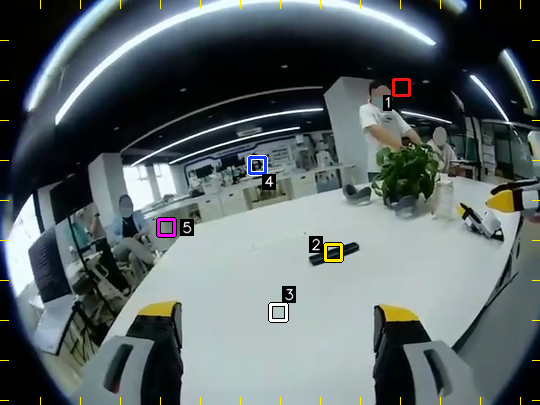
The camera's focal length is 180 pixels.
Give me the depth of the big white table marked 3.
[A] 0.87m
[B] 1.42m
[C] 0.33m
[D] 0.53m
C
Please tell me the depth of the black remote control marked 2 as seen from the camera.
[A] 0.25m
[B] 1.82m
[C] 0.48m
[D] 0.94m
C
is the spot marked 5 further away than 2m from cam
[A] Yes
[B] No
A
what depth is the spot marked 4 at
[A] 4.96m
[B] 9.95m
A
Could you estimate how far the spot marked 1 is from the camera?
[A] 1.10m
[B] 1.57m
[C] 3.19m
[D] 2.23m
D
